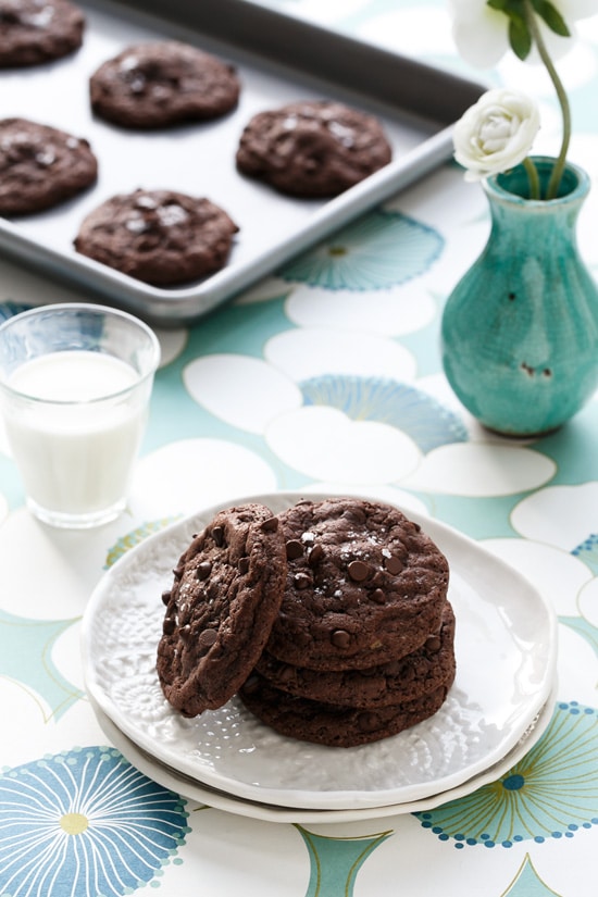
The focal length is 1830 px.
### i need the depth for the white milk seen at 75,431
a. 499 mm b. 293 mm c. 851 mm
c. 851 mm

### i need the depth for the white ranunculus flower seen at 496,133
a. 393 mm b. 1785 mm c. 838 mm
c. 838 mm

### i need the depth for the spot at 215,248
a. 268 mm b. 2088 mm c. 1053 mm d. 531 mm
c. 1053 mm

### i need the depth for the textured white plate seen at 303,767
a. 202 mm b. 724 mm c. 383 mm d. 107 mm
b. 724 mm

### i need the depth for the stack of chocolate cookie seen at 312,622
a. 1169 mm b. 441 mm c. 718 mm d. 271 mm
c. 718 mm

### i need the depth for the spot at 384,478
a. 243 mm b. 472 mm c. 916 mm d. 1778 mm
c. 916 mm

